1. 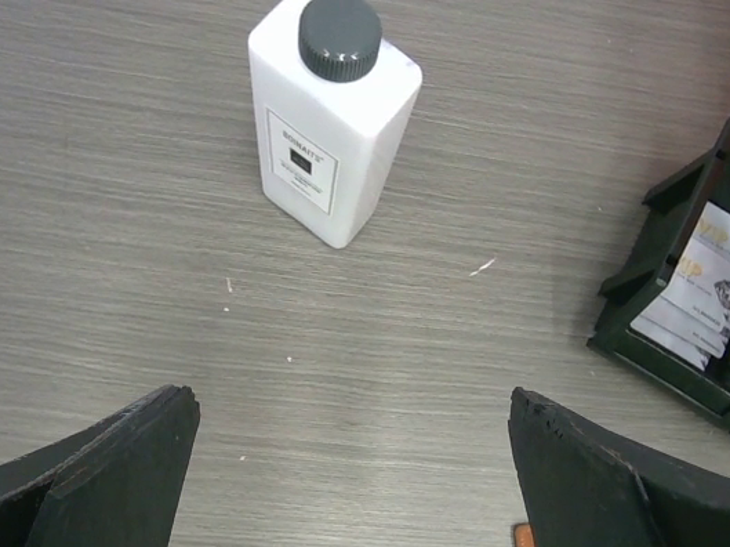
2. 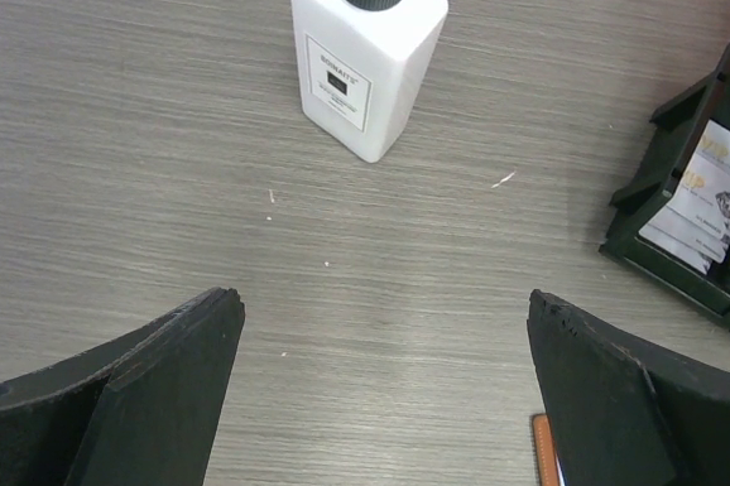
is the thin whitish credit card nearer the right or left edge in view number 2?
Right.
